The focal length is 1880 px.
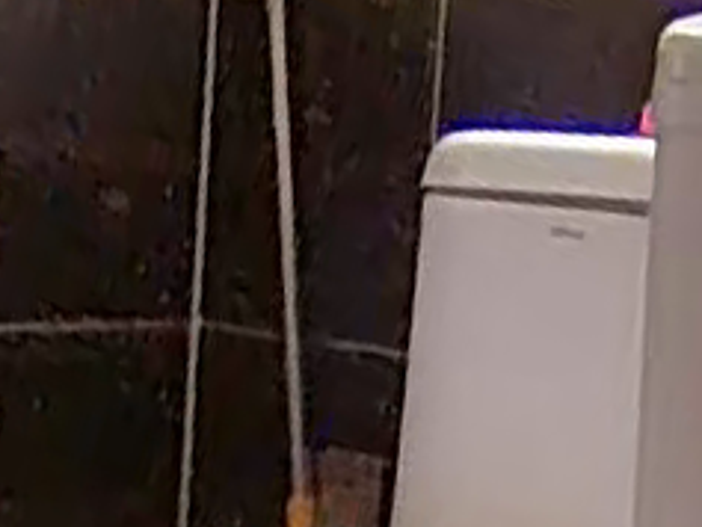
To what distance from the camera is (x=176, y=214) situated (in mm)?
1866

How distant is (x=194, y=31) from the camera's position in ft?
6.015

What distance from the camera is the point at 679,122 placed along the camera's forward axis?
34.06 inches

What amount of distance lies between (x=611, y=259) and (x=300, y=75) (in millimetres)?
536

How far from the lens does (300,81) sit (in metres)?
1.677

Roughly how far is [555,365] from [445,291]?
4.27 inches

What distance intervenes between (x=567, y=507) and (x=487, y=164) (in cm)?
32.4

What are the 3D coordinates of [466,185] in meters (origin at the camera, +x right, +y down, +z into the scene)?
(0.079, -0.054, 1.295)

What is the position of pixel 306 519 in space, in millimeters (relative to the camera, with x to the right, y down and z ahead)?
(-39, 232, 1723)

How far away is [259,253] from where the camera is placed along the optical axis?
1762 mm

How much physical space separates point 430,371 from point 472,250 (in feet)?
0.566

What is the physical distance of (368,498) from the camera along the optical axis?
1.637 metres

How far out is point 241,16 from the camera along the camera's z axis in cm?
179.4

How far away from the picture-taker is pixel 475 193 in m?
1.296

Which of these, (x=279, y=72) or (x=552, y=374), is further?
(x=279, y=72)

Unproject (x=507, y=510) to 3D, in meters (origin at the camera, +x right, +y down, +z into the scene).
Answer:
(0.124, 0.197, 1.496)

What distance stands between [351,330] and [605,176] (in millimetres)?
454

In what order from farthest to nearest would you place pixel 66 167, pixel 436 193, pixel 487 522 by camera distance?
1. pixel 66 167
2. pixel 487 522
3. pixel 436 193

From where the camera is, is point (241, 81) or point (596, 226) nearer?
point (596, 226)

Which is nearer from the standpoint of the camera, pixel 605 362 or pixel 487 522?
pixel 605 362

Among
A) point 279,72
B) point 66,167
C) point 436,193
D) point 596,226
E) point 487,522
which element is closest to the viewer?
point 596,226

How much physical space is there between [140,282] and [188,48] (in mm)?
233

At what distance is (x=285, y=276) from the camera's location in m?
1.699
